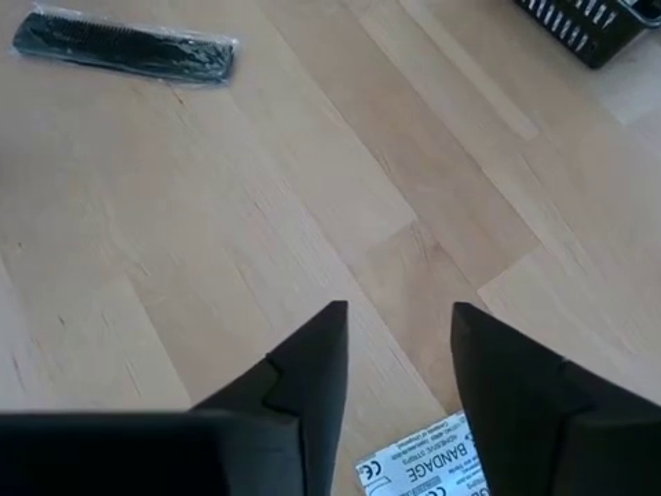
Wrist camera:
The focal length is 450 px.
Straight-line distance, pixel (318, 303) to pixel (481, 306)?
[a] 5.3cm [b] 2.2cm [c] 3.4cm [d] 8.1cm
d
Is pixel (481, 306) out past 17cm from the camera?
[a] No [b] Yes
b
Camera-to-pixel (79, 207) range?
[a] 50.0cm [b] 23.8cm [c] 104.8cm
b
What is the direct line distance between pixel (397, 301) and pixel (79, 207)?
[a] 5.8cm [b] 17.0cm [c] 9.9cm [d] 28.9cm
b
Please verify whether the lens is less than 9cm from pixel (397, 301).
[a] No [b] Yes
a
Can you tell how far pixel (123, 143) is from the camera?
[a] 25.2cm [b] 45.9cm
a
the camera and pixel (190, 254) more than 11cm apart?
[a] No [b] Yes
b
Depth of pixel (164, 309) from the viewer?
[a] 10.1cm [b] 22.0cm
b
